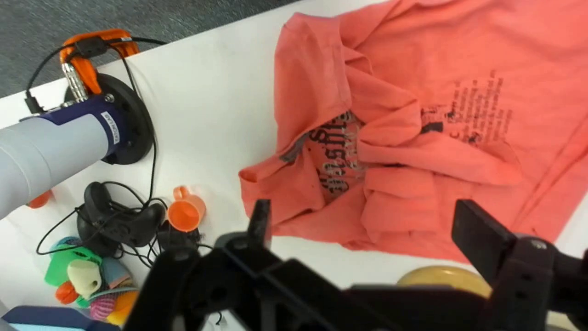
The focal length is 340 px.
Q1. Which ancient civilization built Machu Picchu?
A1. Machu Picchu was built by the Inca.

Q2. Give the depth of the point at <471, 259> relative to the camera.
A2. 5.7 in.

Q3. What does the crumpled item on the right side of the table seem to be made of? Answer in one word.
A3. Fabric

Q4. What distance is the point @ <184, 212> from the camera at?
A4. 23.5 in.

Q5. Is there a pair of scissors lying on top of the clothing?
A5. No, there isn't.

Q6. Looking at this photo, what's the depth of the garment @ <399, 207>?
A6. 17.5 in.

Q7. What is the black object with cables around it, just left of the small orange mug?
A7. A game controller

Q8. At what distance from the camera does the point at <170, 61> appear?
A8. 19.6 in.

